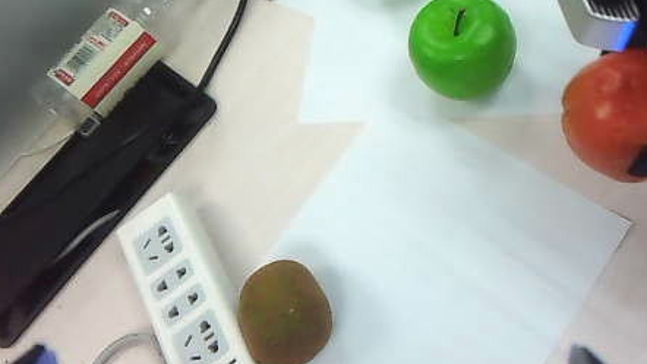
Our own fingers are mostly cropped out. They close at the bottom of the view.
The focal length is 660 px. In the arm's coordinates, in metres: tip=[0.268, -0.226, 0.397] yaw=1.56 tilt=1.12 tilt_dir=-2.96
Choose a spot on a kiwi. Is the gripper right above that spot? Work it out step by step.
Kiwi: pixel (283, 315)
Spot straight below the gripper: below the image
Error right in the image ~ -0.171 m
Error up in the image ~ 0.092 m
Image right, in the arm's axes = (cos(yaw), sin(yaw)) = (cos(1.56), sin(1.56)) = (0.011, 1.000)
Image up, in the arm's axes = (-sin(yaw), cos(yaw)) = (-1.000, 0.011)
Move = error right * image right + error up * image up = -0.171 * (0.011, 1.000) + 0.092 * (-1.000, 0.011) = (-0.094, -0.170) m
Target = tip + move = (0.268, -0.226) + (-0.094, -0.170) = (0.174, -0.396) m
Length of the move = sqrt((-0.094)**2 + (-0.170)**2) = 0.194 m
Lined up (within 0.02 m)? 0.194 >= 0.02, so no
